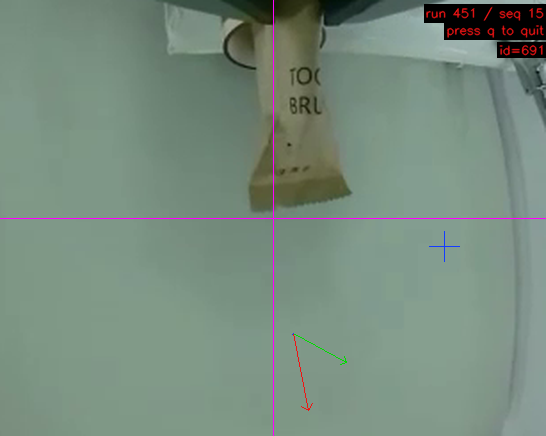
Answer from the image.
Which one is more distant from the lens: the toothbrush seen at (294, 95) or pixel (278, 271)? Pixel (278, 271).
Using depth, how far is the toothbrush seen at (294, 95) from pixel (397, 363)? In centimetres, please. Around 54.5 centimetres.
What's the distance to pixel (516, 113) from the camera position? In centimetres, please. Around 48.9 centimetres.
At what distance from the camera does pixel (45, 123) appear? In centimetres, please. Around 29.7 centimetres.
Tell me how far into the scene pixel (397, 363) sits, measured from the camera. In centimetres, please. Around 47.0 centimetres.
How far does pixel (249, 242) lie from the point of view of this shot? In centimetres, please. Around 38.3 centimetres.
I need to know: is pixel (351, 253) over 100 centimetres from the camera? No.
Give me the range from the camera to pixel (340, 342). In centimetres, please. Around 43.2 centimetres.
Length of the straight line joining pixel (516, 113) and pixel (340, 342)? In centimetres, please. Around 68.1 centimetres.
